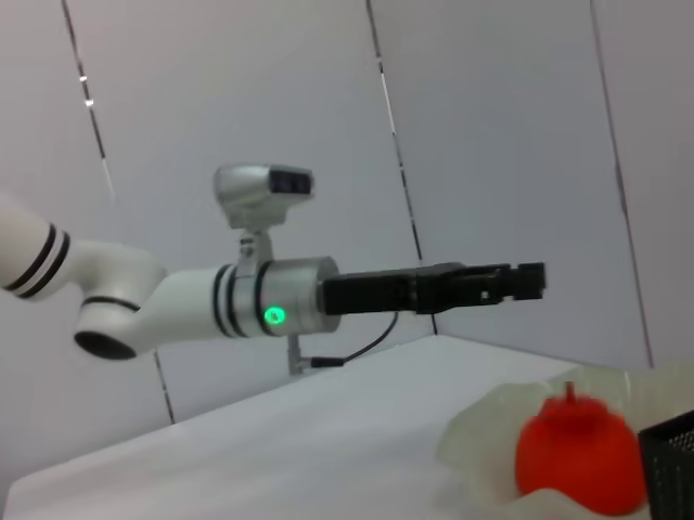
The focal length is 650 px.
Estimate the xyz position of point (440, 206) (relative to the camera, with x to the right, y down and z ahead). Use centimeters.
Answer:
(11.9, -7.6, 90.4)

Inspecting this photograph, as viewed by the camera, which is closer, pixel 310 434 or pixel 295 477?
pixel 295 477

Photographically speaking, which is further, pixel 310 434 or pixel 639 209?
pixel 310 434

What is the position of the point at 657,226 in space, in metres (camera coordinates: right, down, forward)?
(0.270, -0.031, 0.590)

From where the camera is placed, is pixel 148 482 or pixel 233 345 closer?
pixel 148 482

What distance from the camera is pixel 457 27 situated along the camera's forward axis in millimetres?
778

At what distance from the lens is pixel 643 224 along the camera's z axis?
1.980ft

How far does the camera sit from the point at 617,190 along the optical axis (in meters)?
0.620

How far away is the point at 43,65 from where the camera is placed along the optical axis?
0.789 m

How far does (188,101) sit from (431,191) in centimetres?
34.6

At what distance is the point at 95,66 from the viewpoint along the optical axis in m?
0.810

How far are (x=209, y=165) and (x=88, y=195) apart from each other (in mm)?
154

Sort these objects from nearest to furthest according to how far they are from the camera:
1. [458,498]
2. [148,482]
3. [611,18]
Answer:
1. [458,498]
2. [611,18]
3. [148,482]

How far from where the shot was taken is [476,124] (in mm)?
787

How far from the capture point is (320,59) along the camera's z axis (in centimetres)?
91.9

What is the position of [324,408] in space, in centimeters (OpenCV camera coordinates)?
(-3.4, 17.3, 77.2)

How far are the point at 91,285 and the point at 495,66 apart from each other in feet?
1.578

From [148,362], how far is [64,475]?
0.538 feet

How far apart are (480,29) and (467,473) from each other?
505 mm

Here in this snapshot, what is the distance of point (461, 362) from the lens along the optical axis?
84.0 centimetres

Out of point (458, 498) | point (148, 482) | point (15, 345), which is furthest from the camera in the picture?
point (15, 345)

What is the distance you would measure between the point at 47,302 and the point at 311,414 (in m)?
0.349

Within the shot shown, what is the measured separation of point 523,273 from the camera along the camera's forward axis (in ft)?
1.515
